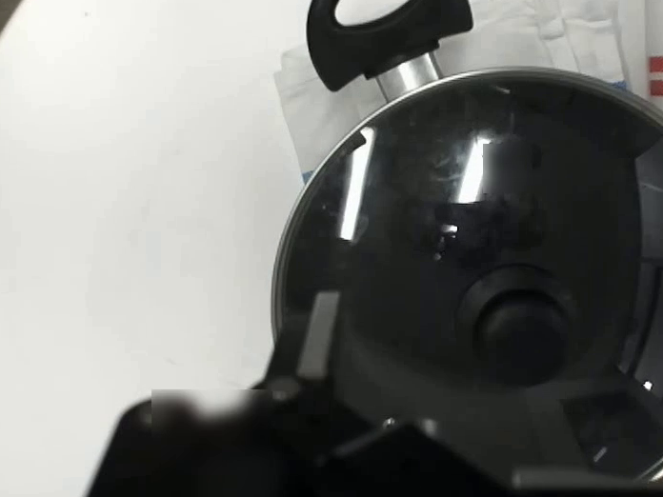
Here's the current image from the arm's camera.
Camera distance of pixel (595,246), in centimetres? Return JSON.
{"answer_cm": 34}

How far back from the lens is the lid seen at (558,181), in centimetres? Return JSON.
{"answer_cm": 34}

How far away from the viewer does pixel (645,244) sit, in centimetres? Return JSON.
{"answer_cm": 34}

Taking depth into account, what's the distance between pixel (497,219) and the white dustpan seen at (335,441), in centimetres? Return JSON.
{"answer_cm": null}

